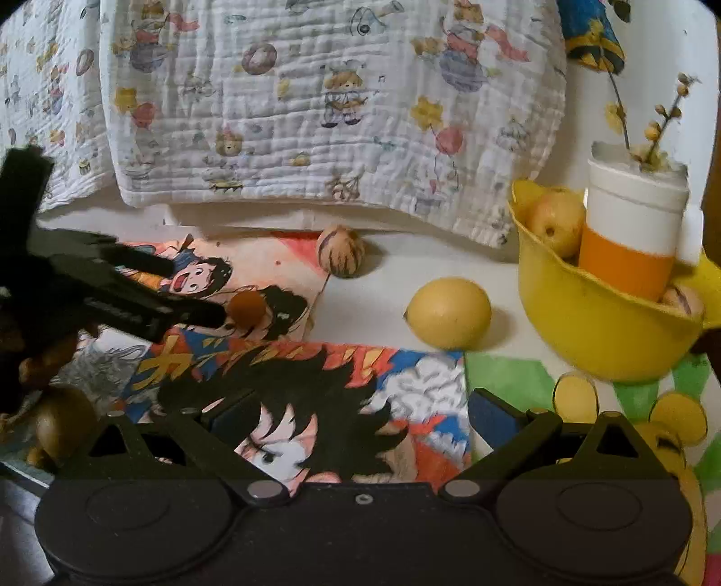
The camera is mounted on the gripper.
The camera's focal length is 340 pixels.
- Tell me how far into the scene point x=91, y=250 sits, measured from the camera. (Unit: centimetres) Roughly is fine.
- It's about 17 centimetres away.
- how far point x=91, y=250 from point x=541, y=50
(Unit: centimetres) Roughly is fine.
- Approximately 38 centimetres.
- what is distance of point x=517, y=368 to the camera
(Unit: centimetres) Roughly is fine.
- I'd say 24 centimetres.
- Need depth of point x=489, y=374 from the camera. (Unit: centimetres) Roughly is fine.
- Depth: 23 centimetres.
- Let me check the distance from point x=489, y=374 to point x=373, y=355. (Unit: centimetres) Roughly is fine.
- Estimated: 9 centimetres.
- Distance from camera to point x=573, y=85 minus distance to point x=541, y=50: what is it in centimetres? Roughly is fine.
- That's about 3 centimetres.
